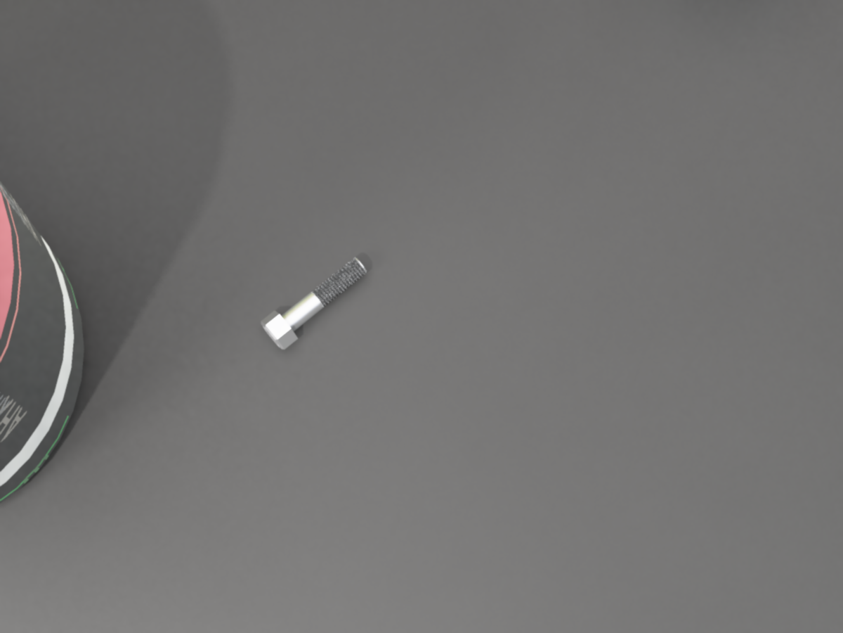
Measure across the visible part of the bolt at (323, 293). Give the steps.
Real size ≈ 2.8 cm
Edges: (270, 337), (361, 264)
Size in pixels = sqrt((361 - 270)^2 + (337 - 264)^2) = 117 px
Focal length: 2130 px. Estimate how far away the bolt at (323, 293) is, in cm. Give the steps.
Depth = focal length * real size / size in pixels = 2130 * 2.8 / 117 = 51.0 cm
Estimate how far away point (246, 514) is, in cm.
50.8
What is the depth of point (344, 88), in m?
0.529
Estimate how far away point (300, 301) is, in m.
0.513
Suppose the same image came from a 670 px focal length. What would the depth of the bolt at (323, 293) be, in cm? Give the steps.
Depth = focal length * real size / size in pixels = 670 * 2.8 / 117 = 16.0 cm
